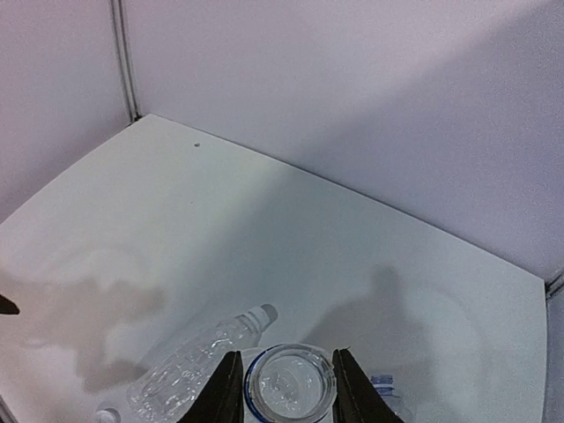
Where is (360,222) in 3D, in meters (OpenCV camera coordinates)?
(0.146, 0.023, 0.555)

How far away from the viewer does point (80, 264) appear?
431mm

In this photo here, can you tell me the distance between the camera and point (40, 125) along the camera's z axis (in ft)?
1.758

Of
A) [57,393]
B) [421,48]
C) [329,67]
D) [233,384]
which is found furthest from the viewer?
[329,67]

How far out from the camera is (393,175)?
550 millimetres

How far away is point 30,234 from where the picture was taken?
455 millimetres

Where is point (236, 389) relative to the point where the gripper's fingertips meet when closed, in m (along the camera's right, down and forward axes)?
(-0.015, 0.001, -0.015)

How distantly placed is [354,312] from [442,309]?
15.8 cm

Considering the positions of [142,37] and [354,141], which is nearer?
[354,141]

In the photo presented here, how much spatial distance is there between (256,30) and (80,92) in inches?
19.10

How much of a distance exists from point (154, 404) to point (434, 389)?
0.382 metres

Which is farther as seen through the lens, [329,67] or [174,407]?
[329,67]

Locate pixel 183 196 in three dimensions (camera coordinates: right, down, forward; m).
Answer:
(-0.194, -0.026, 0.563)

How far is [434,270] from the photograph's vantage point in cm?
48.6

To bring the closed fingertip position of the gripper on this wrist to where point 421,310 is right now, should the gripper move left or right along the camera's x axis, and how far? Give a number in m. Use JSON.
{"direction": "right", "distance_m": 0.221}

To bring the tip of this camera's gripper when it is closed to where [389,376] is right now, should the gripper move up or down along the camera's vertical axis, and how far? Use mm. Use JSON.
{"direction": "down", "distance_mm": 164}

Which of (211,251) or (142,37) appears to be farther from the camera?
(142,37)

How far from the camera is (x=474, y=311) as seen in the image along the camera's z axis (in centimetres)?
42.9

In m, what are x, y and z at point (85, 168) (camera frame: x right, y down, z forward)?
(-0.467, -0.098, 0.601)

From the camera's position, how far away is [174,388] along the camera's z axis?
0.325m

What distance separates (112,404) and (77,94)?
2.277ft

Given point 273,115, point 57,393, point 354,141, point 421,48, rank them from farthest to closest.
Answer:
point 273,115 → point 354,141 → point 421,48 → point 57,393

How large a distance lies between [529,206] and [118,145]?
91.8 centimetres

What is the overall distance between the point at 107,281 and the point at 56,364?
0.161 metres

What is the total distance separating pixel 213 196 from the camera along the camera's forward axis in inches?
22.43

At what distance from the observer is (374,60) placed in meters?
0.430

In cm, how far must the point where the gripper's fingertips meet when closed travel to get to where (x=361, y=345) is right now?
34.5
